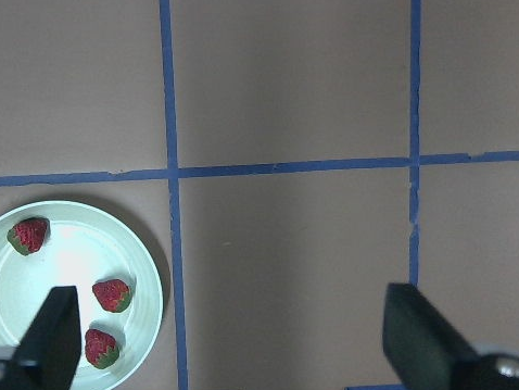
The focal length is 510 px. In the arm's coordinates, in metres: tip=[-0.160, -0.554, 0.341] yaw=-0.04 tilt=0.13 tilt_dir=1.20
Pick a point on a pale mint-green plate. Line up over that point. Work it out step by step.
Pale mint-green plate: at (3, 286)
Spot straight below the gripper: (200, 186)
Error right in the picture ≈ -0.195 m
Error up in the picture ≈ -0.096 m
Picture right, in the arm's axes = (cos(yaw), sin(yaw)) = (cos(-0.04), sin(-0.04)) = (0.999, -0.040)
Picture up, in the arm's axes = (-sin(yaw), cos(yaw)) = (0.040, 0.999)
Move = error right · picture right + error up · picture up = -0.195 · (0.999, -0.040) + (-0.096) · (0.040, 0.999) = (-0.199, -0.088) m
Target = tip + move = (-0.160, -0.554) + (-0.199, -0.088) = (-0.359, -0.642) m
Distance to move = √((-0.199)² + (-0.088)²) = 0.218 m
Lined up to begin with (within 0.02 m)? 0.218 ≥ 0.02, so no
